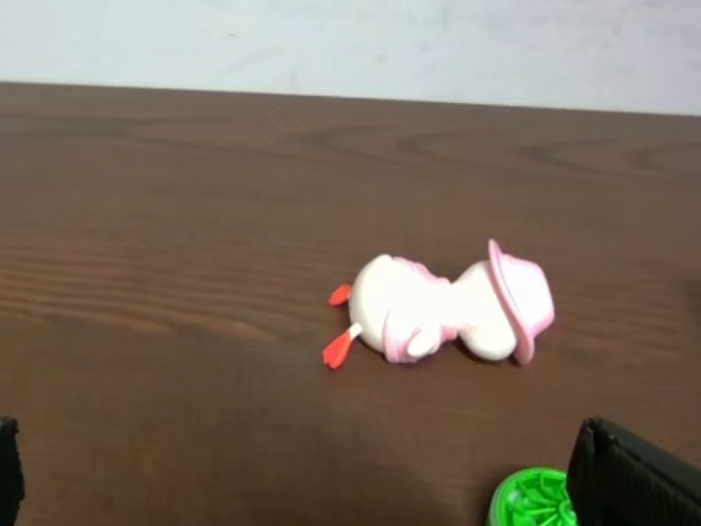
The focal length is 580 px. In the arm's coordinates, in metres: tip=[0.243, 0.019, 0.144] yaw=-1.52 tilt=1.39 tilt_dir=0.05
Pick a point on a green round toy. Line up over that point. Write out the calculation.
Green round toy: pixel (533, 525)
Going straight down, the gripper lands: below the picture
Offset right in the picture ≈ 0.099 m
Offset up in the picture ≈ 0.056 m
Picture right, in the arm's axes = (cos(yaw), sin(yaw)) = (cos(-1.52), sin(-1.52)) = (0.051, -0.999)
Picture up, in the arm's axes = (-sin(yaw), cos(yaw)) = (0.999, 0.051)
Move = offset right · picture right + offset up · picture up = 0.099 · (0.051, -0.999) + 0.056 · (0.999, 0.051) = (0.061, -0.096) m
Target = tip + move = (0.243, 0.019) + (0.061, -0.096) = (0.304, -0.077) m
Length of the move = √(0.061² + (-0.096)²) = 0.114 m
Lined up before the move (within 0.02 m)? 0.114 ≥ 0.02, so no
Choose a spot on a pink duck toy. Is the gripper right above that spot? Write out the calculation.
Pink duck toy: pixel (415, 309)
Going straight down, the gripper lands: below the picture
Offset right in the picture ≈ 0.070 m
Offset up in the picture ≈ 0.164 m
Picture right, in the arm's axes = (cos(yaw), sin(yaw)) = (cos(-1.52), sin(-1.52)) = (0.051, -0.999)
Picture up, in the arm's axes = (-sin(yaw), cos(yaw)) = (0.999, 0.051)
Move = offset right · picture right + offset up · picture up = 0.070 · (0.051, -0.999) + 0.164 · (0.999, 0.051) = (0.167, -0.062) m
Target = tip + move = (0.243, 0.019) + (0.167, -0.062) = (0.410, -0.043) m
Length of the move = √(0.167² + (-0.062)²) = 0.178 m
Lined up (within 0.02 m)? 0.178 ≥ 0.02, so no
